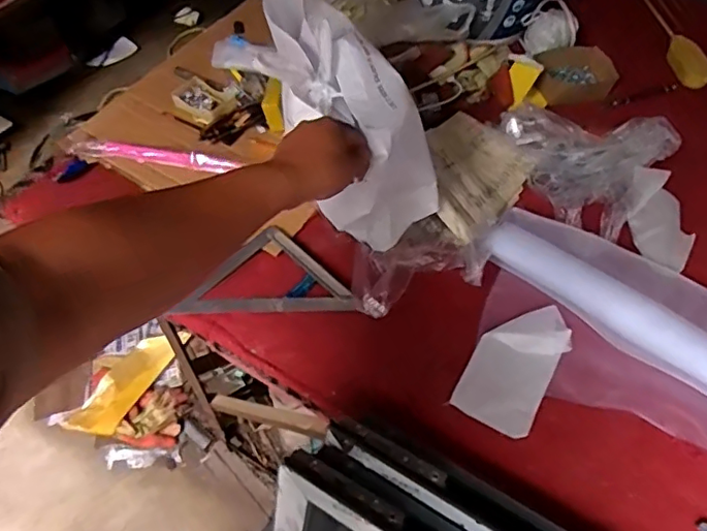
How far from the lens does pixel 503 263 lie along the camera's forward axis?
0.851 m

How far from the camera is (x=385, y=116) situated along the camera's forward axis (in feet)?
2.293

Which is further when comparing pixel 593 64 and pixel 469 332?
pixel 593 64

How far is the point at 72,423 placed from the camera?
157.6 cm

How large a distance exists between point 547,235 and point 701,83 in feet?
1.758

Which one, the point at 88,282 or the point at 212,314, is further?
the point at 212,314

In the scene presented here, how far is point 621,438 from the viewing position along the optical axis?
756 mm

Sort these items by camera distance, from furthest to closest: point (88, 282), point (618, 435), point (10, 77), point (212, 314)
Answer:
point (10, 77)
point (212, 314)
point (618, 435)
point (88, 282)

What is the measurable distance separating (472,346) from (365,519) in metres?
0.289

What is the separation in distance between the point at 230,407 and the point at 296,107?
2.550 ft

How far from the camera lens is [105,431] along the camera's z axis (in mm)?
1552

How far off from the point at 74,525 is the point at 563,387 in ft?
4.129

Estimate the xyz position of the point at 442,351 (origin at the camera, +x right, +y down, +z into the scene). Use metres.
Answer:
(0.121, 0.117, 0.800)

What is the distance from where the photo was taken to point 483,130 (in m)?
1.036

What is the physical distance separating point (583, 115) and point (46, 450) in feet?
4.962

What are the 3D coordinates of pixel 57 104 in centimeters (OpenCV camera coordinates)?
(-115.4, -62.6, 228.7)

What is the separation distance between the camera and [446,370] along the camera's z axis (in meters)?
0.790

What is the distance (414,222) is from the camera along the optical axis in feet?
2.916

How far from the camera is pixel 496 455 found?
752 millimetres

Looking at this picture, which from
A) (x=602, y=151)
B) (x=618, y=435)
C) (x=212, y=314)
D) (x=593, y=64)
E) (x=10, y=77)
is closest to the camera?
(x=618, y=435)

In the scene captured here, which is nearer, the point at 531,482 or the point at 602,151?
the point at 531,482

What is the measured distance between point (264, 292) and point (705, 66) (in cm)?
95.4

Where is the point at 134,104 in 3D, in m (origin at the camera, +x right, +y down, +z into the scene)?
(-0.391, -0.287, 1.048)
